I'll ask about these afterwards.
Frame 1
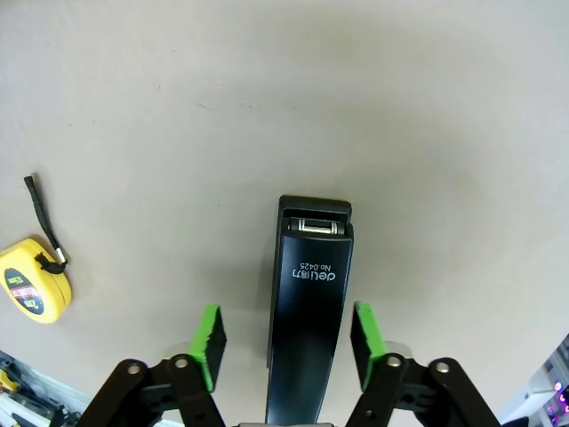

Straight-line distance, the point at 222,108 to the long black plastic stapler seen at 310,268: 7.5 centimeters.
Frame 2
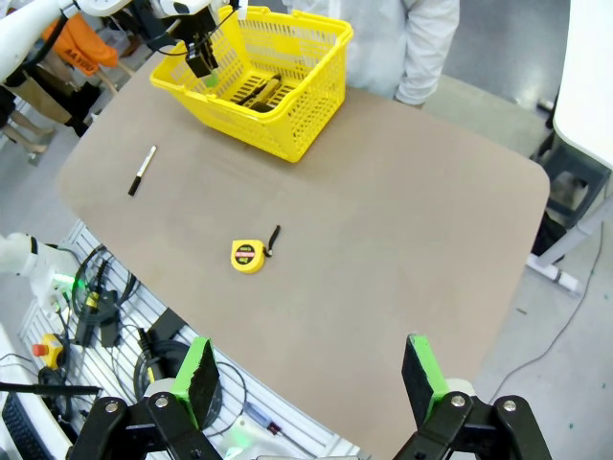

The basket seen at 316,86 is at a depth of 54.9 centimeters.
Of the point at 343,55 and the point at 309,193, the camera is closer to the point at 343,55.
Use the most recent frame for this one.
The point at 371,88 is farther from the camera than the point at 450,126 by 20.6 centimeters.
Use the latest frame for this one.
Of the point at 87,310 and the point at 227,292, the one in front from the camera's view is the point at 227,292.
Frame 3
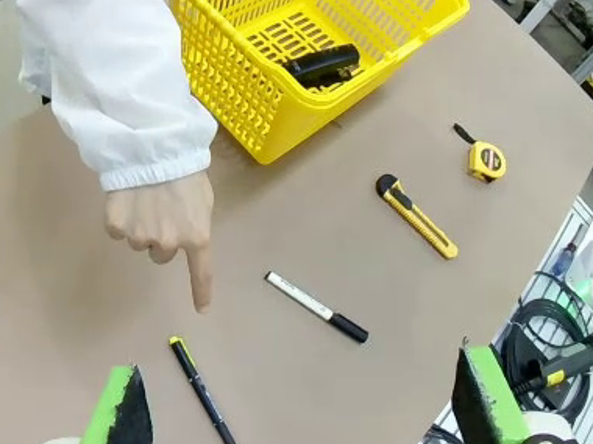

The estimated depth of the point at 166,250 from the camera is 43.9 centimeters.
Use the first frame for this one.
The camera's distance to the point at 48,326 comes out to 21.0 centimeters.
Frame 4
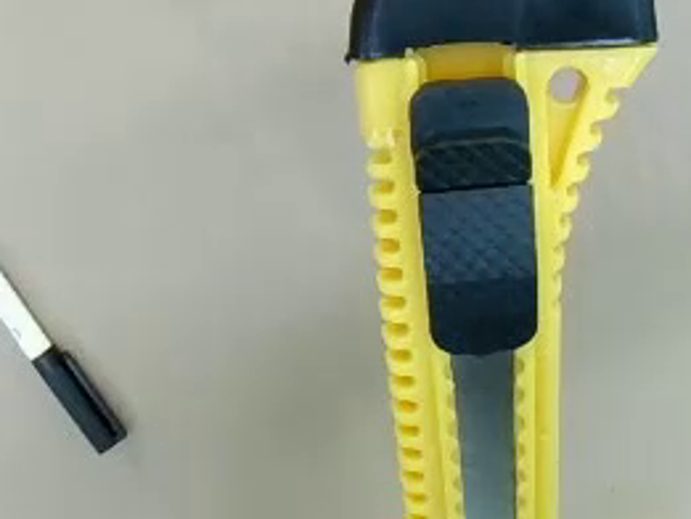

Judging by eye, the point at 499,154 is 11.0 centimeters from the camera.
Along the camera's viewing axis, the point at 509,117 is 11.0 centimeters out.
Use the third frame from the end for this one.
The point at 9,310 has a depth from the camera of 189.7 centimeters.
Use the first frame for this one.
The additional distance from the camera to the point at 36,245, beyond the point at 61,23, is 5.1 centimeters.
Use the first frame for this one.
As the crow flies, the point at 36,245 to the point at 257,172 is 14.7 centimeters.
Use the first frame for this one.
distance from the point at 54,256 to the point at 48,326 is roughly 9.3 centimeters
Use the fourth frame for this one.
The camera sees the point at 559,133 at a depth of 11.5 centimeters.
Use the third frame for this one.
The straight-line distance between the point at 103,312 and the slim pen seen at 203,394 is 13.4 centimeters.
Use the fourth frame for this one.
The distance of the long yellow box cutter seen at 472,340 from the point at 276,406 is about 28.2 centimeters.
